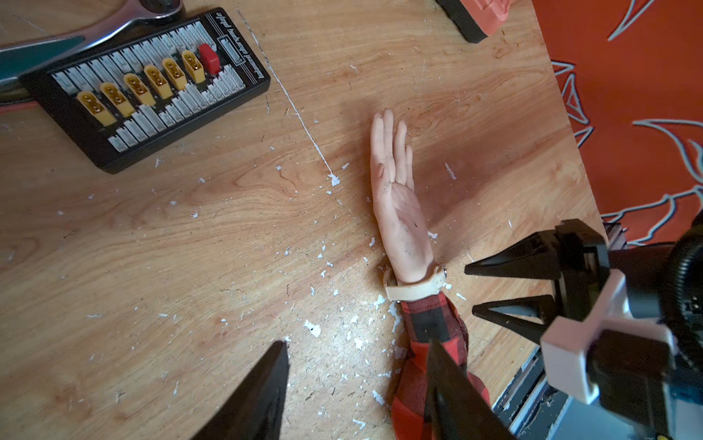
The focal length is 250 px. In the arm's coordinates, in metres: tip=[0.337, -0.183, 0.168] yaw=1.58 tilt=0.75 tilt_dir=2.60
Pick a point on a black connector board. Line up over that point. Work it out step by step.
Black connector board: at (130, 95)
Going straight down, the gripper lands at: (284, 294)
Offset right in the picture ≈ -0.121 m
Offset up in the picture ≈ 0.143 m
Picture right, in the arm's axes = (cos(yaw), sin(yaw)) = (cos(1.58), sin(1.58)) = (-0.009, 1.000)
Picture up, in the arm's axes = (-sin(yaw), cos(yaw)) = (-1.000, -0.009)
Move = offset right × picture right + offset up × picture up = -0.121 × (-0.009, 1.000) + 0.143 × (-1.000, -0.009) = (-0.142, -0.122) m
Target = tip + move = (0.337, -0.183) + (-0.142, -0.122) = (0.195, -0.305) m
Length of the move = √((-0.142)² + (-0.122)²) = 0.187 m
Lined up already (within 0.02 m)? 0.187 ≥ 0.02, so no
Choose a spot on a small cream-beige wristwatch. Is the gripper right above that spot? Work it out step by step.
Small cream-beige wristwatch: at (411, 292)
Going straight down, the gripper lands at: (284, 294)
Offset right in the picture ≈ 0.122 m
Offset up in the picture ≈ -0.002 m
Picture right, in the arm's axes = (cos(yaw), sin(yaw)) = (cos(1.58), sin(1.58)) = (-0.009, 1.000)
Picture up, in the arm's axes = (-sin(yaw), cos(yaw)) = (-1.000, -0.009)
Move = offset right × picture right + offset up × picture up = 0.122 × (-0.009, 1.000) + (-0.002) × (-1.000, -0.009) = (0.001, 0.122) m
Target = tip + move = (0.337, -0.183) + (0.001, 0.122) = (0.338, -0.061) m
Length of the move = √(0.001² + 0.122²) = 0.122 m
Lined up (within 0.02 m)? 0.122 ≥ 0.02, so no
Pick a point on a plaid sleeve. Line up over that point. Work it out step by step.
Plaid sleeve: at (430, 316)
Going straight down, the gripper lands at: (284, 294)
Offset right in the picture ≈ 0.141 m
Offset up in the picture ≈ -0.024 m
Picture right, in the arm's axes = (cos(yaw), sin(yaw)) = (cos(1.58), sin(1.58)) = (-0.009, 1.000)
Picture up, in the arm's axes = (-sin(yaw), cos(yaw)) = (-1.000, -0.009)
Move = offset right × picture right + offset up × picture up = 0.141 × (-0.009, 1.000) + (-0.024) × (-1.000, -0.009) = (0.023, 0.141) m
Target = tip + move = (0.337, -0.183) + (0.023, 0.141) = (0.360, -0.042) m
Length of the move = √(0.023² + 0.141²) = 0.143 m
Lined up already (within 0.02 m)? 0.143 ≥ 0.02, so no
